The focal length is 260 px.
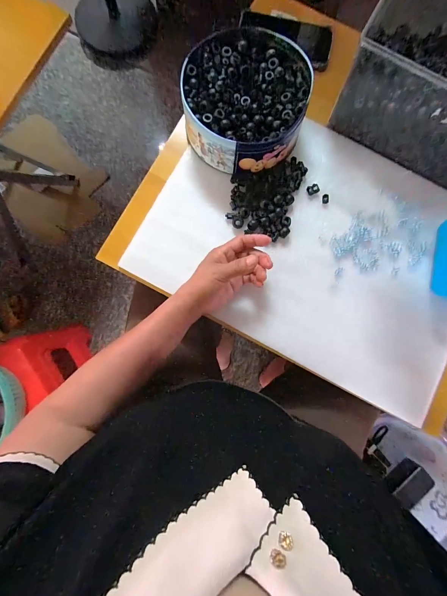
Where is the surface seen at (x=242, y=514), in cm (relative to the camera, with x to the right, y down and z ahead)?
(1.3, 14.5, 17.6)

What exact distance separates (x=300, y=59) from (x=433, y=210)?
311 mm

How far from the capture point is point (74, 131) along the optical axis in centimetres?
89.8

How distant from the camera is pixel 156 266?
45.3 centimetres

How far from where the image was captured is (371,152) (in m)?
0.440

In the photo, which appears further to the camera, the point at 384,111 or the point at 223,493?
the point at 384,111

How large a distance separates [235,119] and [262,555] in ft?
1.567

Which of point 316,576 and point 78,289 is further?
point 78,289

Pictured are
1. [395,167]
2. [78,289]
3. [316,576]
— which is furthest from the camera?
[78,289]

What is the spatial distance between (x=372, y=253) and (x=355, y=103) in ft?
0.762

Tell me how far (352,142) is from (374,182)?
0.078m

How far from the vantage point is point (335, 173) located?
17.04 inches

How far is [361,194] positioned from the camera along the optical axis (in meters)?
0.432

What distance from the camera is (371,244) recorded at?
42.1cm

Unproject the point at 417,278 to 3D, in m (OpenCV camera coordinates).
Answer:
(0.306, -0.030, 0.416)

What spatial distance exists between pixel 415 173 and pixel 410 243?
0.115 meters

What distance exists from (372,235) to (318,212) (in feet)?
0.311

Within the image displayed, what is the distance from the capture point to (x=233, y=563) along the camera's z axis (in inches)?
5.91

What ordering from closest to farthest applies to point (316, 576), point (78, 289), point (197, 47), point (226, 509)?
point (316, 576)
point (226, 509)
point (197, 47)
point (78, 289)

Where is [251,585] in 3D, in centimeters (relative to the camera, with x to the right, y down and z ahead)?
(1.5, 15.8, 14.4)

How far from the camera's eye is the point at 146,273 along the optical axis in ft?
1.456

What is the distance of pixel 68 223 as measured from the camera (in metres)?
1.040

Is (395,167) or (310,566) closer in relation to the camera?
(310,566)
